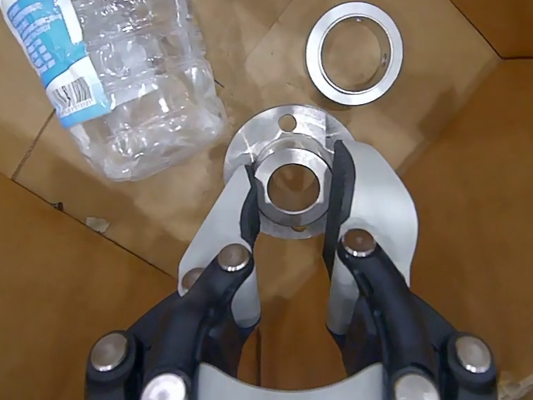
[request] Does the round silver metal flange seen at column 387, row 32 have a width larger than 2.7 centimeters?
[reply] yes
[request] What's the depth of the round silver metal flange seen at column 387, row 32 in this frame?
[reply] 17.9 centimeters
